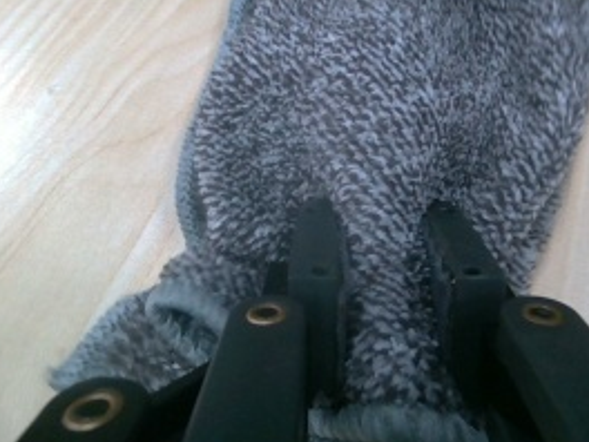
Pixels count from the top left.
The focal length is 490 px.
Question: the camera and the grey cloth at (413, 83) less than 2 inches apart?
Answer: no

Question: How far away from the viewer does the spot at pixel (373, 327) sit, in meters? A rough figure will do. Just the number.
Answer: 0.08

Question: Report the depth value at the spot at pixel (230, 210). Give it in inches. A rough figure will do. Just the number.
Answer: 4

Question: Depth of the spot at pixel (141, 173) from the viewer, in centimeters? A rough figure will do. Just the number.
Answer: 14

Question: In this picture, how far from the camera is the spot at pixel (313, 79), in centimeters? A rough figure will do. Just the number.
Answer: 11

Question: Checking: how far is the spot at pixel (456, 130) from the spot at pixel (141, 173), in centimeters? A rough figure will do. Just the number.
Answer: 8

